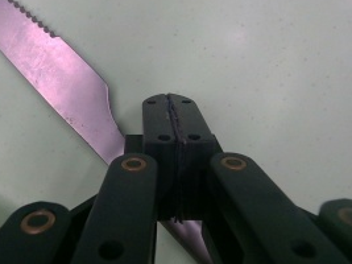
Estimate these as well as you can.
From the camera's point of view, which is nearer: the knife at 52,65 or the surface at 326,209?
surface at 326,209

From the camera's point of view, which is nearer: the surface at 259,155 or the surface at 240,252?
surface at 240,252

From the camera's point of view, which is nearer: the surface at 266,199 or the surface at 157,48?
surface at 266,199

